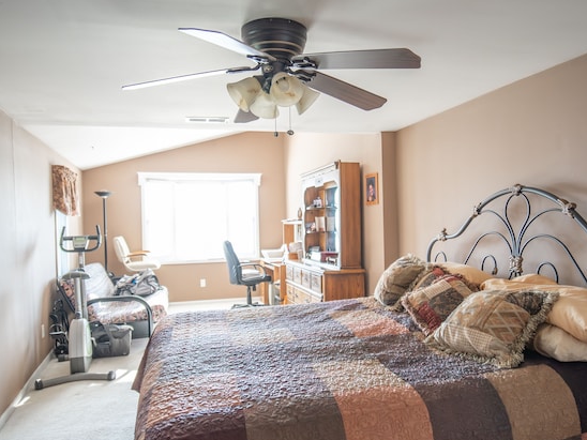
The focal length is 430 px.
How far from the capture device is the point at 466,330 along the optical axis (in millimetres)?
1880

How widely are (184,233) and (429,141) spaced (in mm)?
4631

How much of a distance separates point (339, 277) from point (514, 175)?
6.91 ft

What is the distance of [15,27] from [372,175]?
317 centimetres

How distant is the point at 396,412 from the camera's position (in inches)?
56.3

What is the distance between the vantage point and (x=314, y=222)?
17.2 feet

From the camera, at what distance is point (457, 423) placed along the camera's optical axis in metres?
1.44

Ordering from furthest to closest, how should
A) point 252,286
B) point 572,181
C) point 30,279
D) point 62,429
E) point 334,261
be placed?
point 252,286, point 334,261, point 30,279, point 62,429, point 572,181

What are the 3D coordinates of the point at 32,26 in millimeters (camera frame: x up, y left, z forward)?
(824, 1108, 1854)

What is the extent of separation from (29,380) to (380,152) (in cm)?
365

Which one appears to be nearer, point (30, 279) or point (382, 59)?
point (382, 59)

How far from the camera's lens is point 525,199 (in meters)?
2.59

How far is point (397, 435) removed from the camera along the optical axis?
1.39 meters

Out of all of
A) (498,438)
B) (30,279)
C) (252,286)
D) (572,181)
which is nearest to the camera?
(498,438)

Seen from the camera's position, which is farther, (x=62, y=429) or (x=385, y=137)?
(x=385, y=137)

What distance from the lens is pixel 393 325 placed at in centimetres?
240

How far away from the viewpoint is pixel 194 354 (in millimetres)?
1980

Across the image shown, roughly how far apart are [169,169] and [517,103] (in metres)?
5.46

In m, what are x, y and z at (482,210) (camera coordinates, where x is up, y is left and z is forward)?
(0.07, -1.34, 2.98)

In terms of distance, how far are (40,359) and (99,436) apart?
1.60 meters

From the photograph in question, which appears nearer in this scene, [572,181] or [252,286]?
[572,181]

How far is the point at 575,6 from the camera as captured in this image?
1.69m

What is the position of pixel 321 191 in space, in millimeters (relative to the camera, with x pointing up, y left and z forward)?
(353, -349, 5208)
